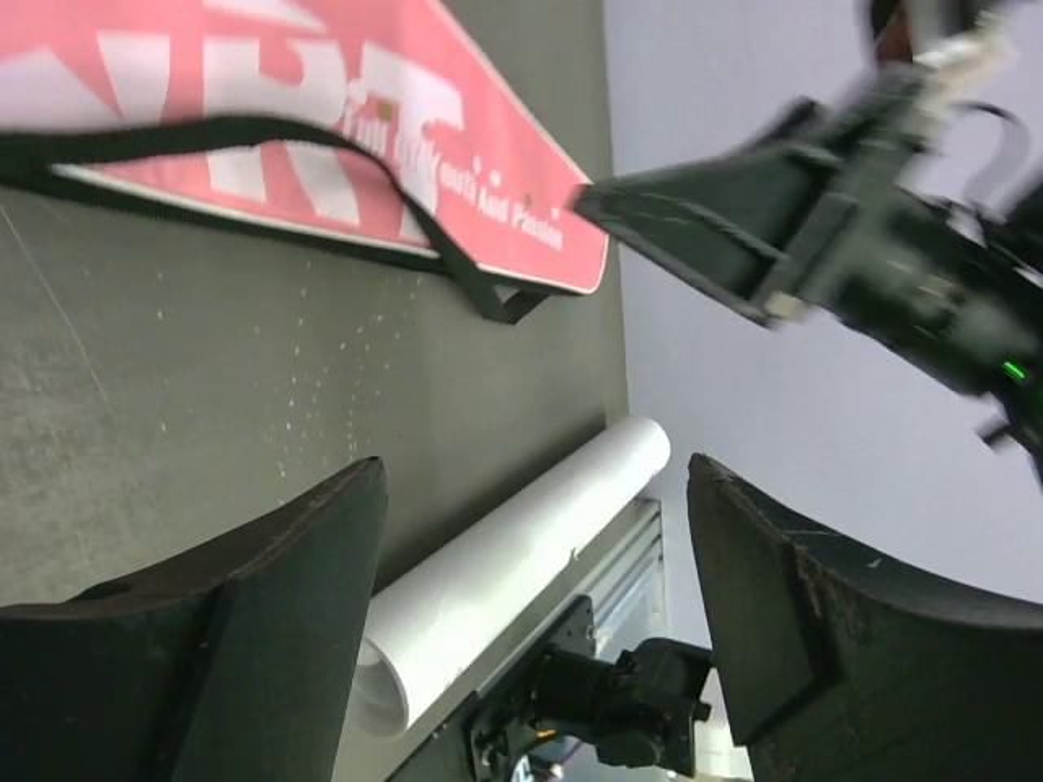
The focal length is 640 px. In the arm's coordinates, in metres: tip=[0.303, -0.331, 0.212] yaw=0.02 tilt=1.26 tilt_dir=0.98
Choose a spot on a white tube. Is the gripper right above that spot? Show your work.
White tube: at (447, 610)
Spot straight below the gripper: (102, 448)
Error right in the image ≈ 0.152 m
Error up in the image ≈ -0.097 m
Image right, in the arm's axes = (cos(yaw), sin(yaw)) = (cos(0.02), sin(0.02)) = (1.000, 0.020)
Image up, in the arm's axes = (-sin(yaw), cos(yaw)) = (-0.020, 1.000)
Move = error right × image right + error up × image up = 0.152 × (1.000, 0.020) + (-0.097) × (-0.020, 1.000) = (0.154, -0.094) m
Target = tip + move = (0.303, -0.331) + (0.154, -0.094) = (0.457, -0.425) m
Length of the move = √(0.154² + (-0.094)²) = 0.180 m
Lined up (within 0.02 m)? 0.180 ≥ 0.02, so no
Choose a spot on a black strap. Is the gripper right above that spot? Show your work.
Black strap: at (26, 153)
Spot straight below the gripper: (102, 448)
Error right in the image ≈ -0.036 m
Error up in the image ≈ 0.100 m
Image right, in the arm's axes = (cos(yaw), sin(yaw)) = (cos(0.02), sin(0.02)) = (1.000, 0.020)
Image up, in the arm's axes = (-sin(yaw), cos(yaw)) = (-0.020, 1.000)
Move = error right × image right + error up × image up = -0.036 × (1.000, 0.020) + 0.100 × (-0.020, 1.000) = (-0.038, 0.099) m
Target = tip + move = (0.303, -0.331) + (-0.038, 0.099) = (0.265, -0.232) m
Length of the move = √((-0.038)² + 0.099²) = 0.106 m
Lined up (within 0.02 m)? 0.106 ≥ 0.02, so no
